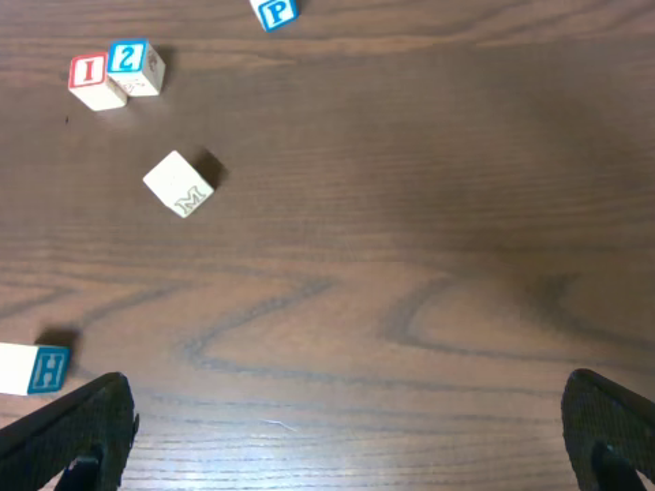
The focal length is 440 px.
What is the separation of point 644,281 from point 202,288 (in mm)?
294

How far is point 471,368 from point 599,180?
157 mm

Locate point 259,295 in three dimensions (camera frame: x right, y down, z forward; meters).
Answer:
(-0.046, 0.034, 0.309)

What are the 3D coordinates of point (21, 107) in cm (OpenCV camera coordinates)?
(-26.2, -11.9, 38.4)

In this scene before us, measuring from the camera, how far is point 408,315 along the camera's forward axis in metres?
0.290

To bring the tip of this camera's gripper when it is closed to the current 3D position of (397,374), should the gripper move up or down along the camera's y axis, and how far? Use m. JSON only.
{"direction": "down", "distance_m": 0.048}

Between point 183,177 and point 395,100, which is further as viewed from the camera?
point 395,100

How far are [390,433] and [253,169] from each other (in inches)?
8.17

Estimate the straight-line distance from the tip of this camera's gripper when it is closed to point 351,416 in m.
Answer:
0.199

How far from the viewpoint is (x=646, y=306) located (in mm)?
271

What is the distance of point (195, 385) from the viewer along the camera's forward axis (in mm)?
299

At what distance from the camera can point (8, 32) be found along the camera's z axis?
409 mm

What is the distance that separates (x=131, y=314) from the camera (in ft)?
1.046

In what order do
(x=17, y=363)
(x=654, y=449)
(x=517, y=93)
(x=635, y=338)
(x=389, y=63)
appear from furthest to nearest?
(x=389, y=63) > (x=517, y=93) > (x=17, y=363) > (x=635, y=338) > (x=654, y=449)

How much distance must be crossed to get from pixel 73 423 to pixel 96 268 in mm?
283

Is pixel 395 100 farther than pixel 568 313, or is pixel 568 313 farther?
pixel 395 100

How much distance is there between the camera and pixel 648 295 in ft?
0.893

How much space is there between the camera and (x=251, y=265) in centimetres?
31.6

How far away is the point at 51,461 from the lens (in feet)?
0.245

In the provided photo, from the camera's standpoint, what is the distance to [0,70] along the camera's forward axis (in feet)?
1.305

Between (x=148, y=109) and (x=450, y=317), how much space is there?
0.941 feet

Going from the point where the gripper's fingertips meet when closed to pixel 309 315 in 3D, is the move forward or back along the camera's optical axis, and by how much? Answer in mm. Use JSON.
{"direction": "forward", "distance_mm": 205}

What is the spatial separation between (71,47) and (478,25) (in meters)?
0.348

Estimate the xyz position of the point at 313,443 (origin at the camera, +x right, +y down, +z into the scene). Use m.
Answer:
(-0.009, 0.125, 0.278)

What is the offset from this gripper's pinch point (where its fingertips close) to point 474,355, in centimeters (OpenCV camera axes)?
(9.1, 3.5, 18.3)

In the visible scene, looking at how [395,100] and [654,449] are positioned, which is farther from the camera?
[395,100]

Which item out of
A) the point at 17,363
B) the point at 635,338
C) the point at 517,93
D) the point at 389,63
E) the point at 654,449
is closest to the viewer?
the point at 654,449
